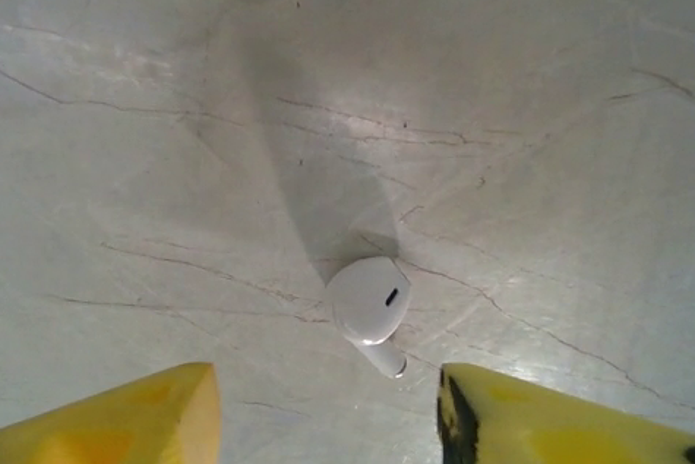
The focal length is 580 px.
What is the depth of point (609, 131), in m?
0.091
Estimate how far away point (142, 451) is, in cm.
6.4
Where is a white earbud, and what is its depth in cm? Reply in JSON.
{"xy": [369, 292], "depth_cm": 10.5}
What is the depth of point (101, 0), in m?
0.083
